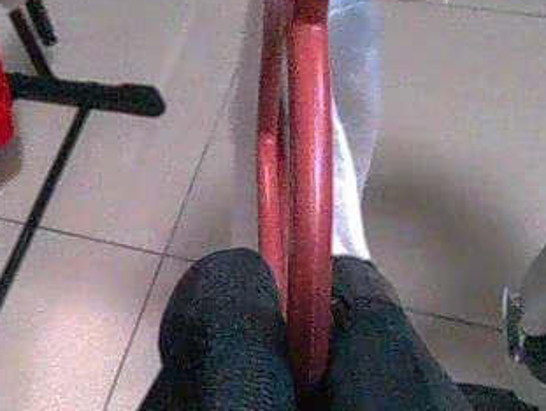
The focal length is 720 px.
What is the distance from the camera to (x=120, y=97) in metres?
1.097

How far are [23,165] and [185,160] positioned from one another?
254 millimetres

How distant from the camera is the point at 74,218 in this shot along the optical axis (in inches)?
39.66

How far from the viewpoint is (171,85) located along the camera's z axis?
111.8 centimetres

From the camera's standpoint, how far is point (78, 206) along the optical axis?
3.340 feet

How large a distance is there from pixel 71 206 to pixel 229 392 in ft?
3.273

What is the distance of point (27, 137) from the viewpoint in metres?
1.096

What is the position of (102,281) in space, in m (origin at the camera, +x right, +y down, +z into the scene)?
(-0.231, 0.105, 0.951)

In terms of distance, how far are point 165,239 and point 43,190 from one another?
213 millimetres

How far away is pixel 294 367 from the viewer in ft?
0.235

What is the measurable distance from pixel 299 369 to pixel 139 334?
34.14 inches

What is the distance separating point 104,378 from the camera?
882 millimetres

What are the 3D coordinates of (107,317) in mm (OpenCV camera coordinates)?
(-218, 149, 925)

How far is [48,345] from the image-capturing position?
0.910m

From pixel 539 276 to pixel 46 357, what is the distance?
62.7cm

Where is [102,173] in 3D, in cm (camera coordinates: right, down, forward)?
(-25.3, -4.6, 104.4)

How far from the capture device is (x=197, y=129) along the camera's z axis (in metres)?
1.068
